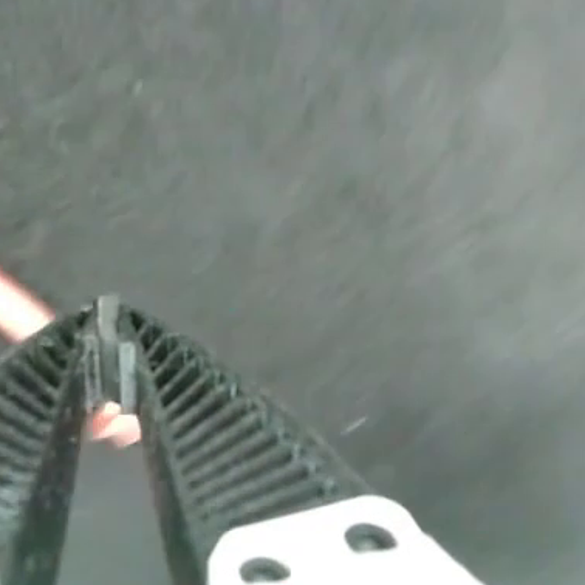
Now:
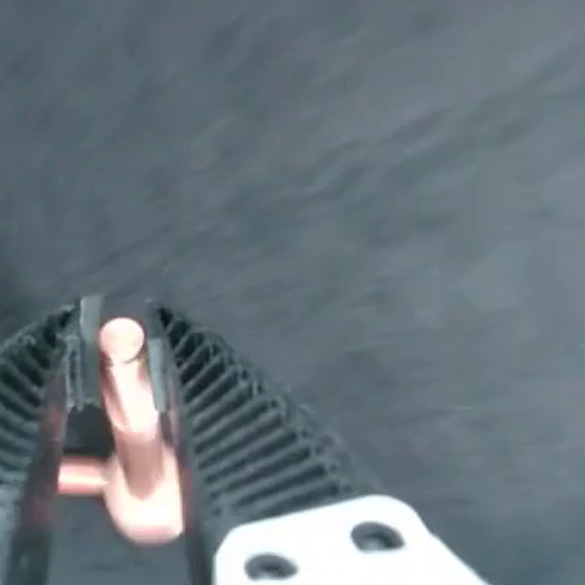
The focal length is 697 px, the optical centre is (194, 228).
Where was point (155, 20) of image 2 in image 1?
out of view
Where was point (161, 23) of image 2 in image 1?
out of view
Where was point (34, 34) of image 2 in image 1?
out of view
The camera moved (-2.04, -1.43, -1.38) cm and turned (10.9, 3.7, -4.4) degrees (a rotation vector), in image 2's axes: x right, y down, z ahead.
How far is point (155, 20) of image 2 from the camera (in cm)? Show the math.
Match in image 1: out of view, so can't triangulate
Depth by eye ≈ 19.7 cm
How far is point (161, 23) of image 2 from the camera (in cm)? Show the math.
Match in image 1: out of view, so can't triangulate
Depth by eye ≈ 19.7 cm
